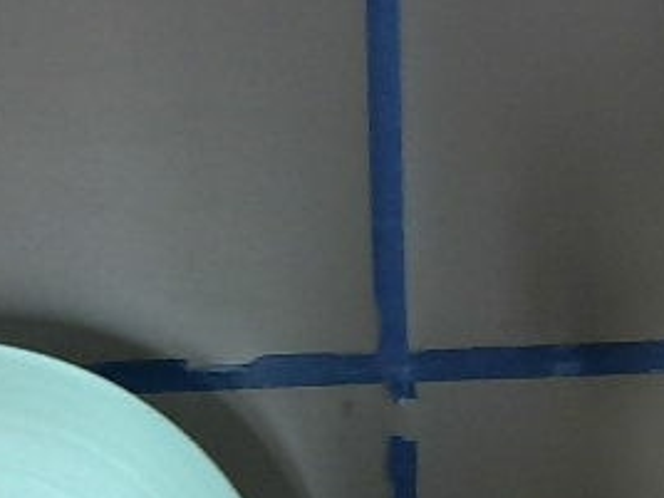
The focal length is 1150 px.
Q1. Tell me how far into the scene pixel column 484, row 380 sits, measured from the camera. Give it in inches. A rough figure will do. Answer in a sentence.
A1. The distance from the camera to pixel column 484, row 380 is 14 inches.

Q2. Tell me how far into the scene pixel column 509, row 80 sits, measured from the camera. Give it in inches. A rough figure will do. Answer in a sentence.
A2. The distance from the camera to pixel column 509, row 80 is 14 inches.

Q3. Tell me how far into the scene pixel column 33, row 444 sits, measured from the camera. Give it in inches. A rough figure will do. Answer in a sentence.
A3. The distance from the camera to pixel column 33, row 444 is 14 inches.

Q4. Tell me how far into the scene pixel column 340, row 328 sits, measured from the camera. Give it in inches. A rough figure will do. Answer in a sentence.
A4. The distance from the camera to pixel column 340, row 328 is 14 inches.

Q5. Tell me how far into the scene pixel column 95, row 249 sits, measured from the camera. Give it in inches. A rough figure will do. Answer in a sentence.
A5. The distance from the camera to pixel column 95, row 249 is 14 inches.

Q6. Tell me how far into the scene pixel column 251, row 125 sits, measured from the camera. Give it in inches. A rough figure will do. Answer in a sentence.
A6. The distance from the camera to pixel column 251, row 125 is 14 inches.

